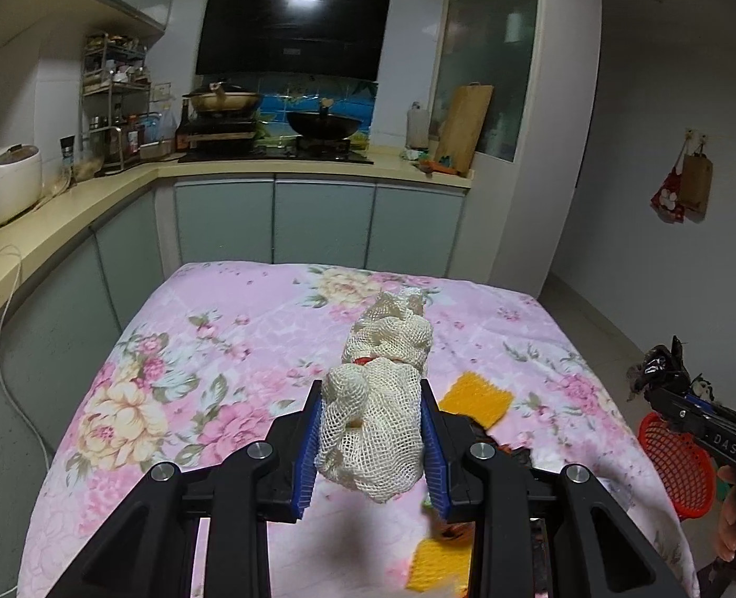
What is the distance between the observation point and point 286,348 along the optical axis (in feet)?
1.197

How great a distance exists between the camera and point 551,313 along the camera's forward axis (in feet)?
6.528

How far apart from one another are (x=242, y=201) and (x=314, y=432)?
1.102 metres

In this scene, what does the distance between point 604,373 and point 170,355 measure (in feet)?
6.584

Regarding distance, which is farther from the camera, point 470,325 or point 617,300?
point 617,300

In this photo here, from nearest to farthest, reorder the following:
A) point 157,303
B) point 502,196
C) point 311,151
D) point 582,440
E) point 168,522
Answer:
point 168,522
point 582,440
point 157,303
point 502,196
point 311,151

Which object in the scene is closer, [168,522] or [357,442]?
[168,522]

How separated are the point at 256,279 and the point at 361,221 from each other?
2.595ft

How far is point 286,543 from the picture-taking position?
7.13 inches

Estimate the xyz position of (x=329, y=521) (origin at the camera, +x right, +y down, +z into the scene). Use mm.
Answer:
(-29, 169, 204)

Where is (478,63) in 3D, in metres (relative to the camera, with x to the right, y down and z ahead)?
(0.471, -1.013, 1.058)

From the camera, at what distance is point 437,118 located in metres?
1.467

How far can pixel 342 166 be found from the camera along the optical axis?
106.9cm

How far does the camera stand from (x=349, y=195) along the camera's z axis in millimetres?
1128

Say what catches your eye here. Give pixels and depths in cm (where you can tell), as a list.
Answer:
- red basket [675,475]
- floral tablecloth [200,362]: 31.7 cm

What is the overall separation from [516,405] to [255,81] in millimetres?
1637

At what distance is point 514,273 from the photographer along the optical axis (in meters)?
1.160

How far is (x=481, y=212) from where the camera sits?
115.4 cm
